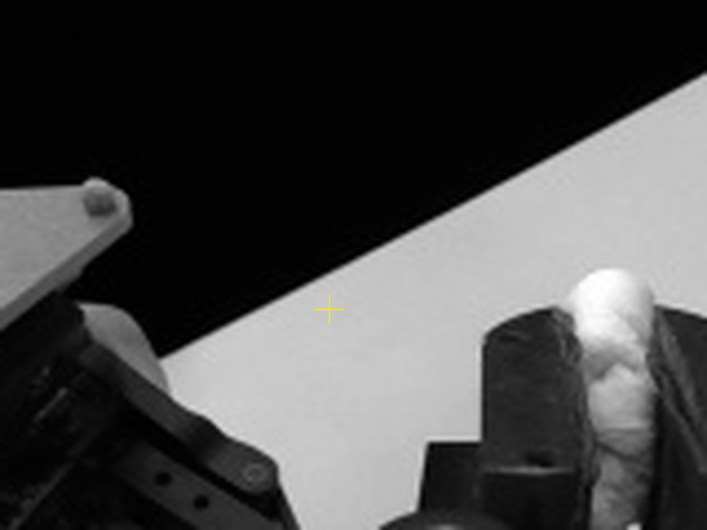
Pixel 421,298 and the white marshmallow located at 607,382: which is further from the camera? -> Pixel 421,298 is further.
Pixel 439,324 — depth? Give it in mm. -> That's 462 millimetres.
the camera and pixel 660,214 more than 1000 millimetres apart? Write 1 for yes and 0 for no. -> 0
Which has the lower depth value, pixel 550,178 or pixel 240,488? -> Pretty sure it's pixel 240,488.
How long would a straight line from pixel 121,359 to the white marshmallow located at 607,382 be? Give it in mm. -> Best guess: 143 millimetres.
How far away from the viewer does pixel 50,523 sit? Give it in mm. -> It's 200 millimetres away.
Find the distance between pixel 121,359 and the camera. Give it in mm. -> About 221 millimetres from the camera.
